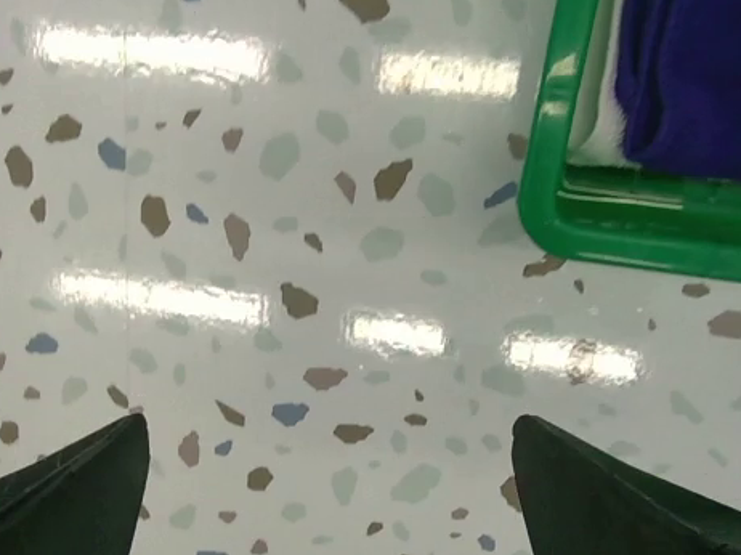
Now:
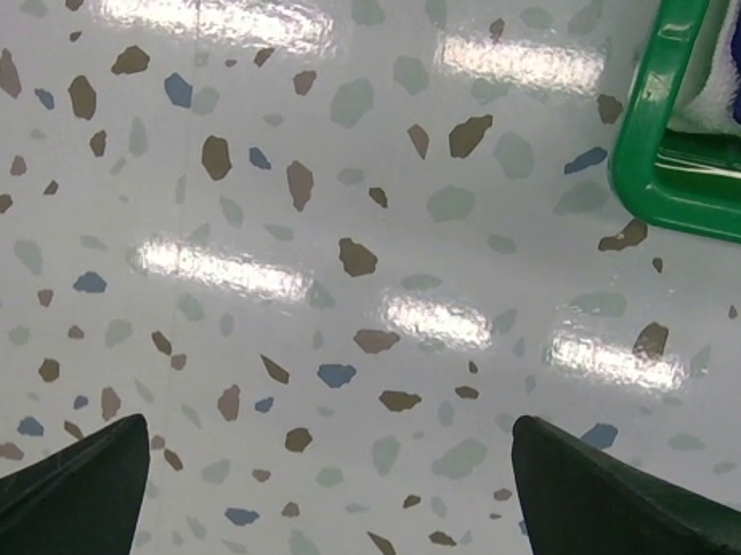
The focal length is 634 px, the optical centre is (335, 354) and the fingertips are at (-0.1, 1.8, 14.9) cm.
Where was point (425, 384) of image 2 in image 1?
[376, 415]
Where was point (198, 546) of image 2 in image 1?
out of view
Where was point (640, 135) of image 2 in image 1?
[541, 176]
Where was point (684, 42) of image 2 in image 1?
[569, 88]
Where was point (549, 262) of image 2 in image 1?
[479, 291]
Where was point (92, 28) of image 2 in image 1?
[23, 100]
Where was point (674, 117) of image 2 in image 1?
[573, 155]
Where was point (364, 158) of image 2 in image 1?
[296, 207]
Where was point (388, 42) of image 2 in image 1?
[308, 98]
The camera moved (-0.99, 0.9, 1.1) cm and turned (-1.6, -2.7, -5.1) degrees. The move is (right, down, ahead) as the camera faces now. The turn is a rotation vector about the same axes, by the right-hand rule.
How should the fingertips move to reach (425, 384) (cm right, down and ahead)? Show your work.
Match in image 1: (376, 415)
Lens distortion: small
Corrected for the turn = (376, 415) rotated by (1.6, 2.7, 5.1) degrees = (401, 402)
Shift in x = 401 - 425 = -24 px
Pixels from centre = 401 - 335 = 66 px
Depth = (focal length * move right - pixels from centre * move ahead) / shift = (634 * (-0.99) - 66 * 1.1) / (-24) = (-627.66 - 72.6) / (-24) = -700.26 / (-24) = 29.2 cm
Right of the camera = (x - centre x) * depth / focal length = (425 - 335) * 29.2 / 634 = 4.1 cm
Down from the camera = (y - centre y) * depth / focal length = (384 - 354) * 29.2 / 634 = 1.4 cm
Offset = (right, down, depth) - fingertips = (4.1, 1.4, 29.2) - (-0.1, 1.8, 14.9) = (4.2, -0.4, 14.3) cm
Between the fingers? no
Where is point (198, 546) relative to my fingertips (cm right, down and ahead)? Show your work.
Match in image 1: out of view, so can't triangulate
Depth by eye: about 35.8 cm
Right of the camera = (x - centre x) * depth / focal length = (198 - 335) * 35.8 / 634 = -7.7 cm
Down from the camera = (y - centre y) * depth / focal length = (546 - 354) * 35.8 / 634 = 10.8 cm
Offset = (right, down, depth) - fingertips = (-7.7, 10.8, 35.8) - (-0.1, 1.8, 14.9) = (-7.6, 9.0, 20.9) cm
Between the fingers? no
